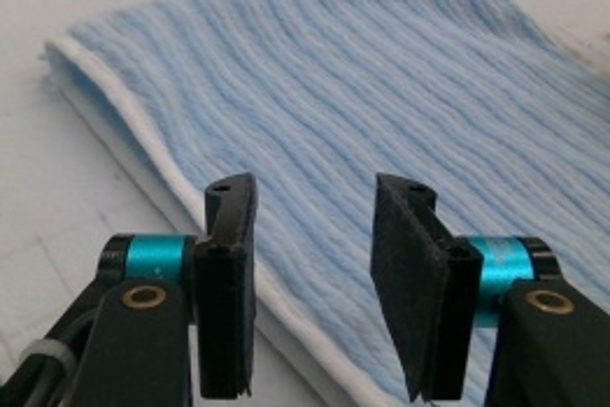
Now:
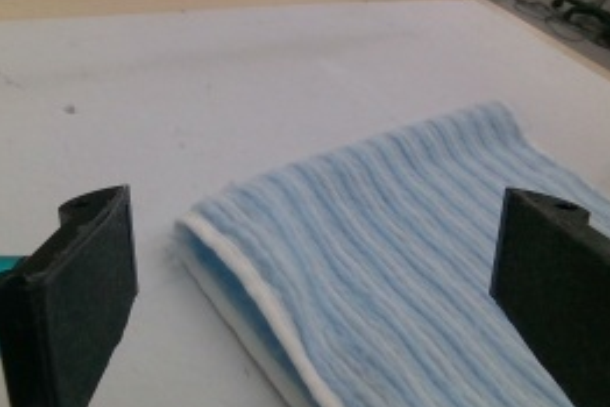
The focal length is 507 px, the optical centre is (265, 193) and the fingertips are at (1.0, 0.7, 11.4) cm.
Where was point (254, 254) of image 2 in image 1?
[119, 65]
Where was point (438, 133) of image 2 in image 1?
out of view
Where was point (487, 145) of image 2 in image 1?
out of view
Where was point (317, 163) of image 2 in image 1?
out of view
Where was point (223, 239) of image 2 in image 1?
[88, 54]
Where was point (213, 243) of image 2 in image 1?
[76, 57]
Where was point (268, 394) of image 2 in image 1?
[135, 195]
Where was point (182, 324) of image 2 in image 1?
[52, 137]
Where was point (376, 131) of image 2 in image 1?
out of view
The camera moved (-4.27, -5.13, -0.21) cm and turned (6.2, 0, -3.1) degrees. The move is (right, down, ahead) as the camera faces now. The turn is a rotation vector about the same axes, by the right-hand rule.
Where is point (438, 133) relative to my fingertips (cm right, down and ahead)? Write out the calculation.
In image 1: out of view, so can't triangulate
Depth by eye ≈ 32.0 cm
Right of the camera = (x − centre x) × depth ÷ focal length = (438 − 265) × 32.0 ÷ 507 = 10.9 cm
Down from the camera = (y − centre y) × depth ÷ focal length = (133 − 193) × 32.0 ÷ 507 = -3.8 cm
From the fingertips = (right, down, depth) − fingertips = (10.9, -3.8, 32.0) − (1.0, 0.7, 11.4) = (9.9, -4.5, 20.6) cm
Between the fingers? no
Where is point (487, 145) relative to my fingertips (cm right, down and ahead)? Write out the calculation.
In image 1: out of view, so can't triangulate
Depth by eye ≈ 34.1 cm
Right of the camera = (x − centre x) × depth ÷ focal length = (487 − 265) × 34.1 ÷ 507 = 14.9 cm
Down from the camera = (y − centre y) × depth ÷ focal length = (145 − 193) × 34.1 ÷ 507 = -3.2 cm
From the fingertips = (right, down, depth) − fingertips = (14.9, -3.2, 34.1) − (1.0, 0.7, 11.4) = (13.9, -3.9, 22.7) cm
Between the fingers? no
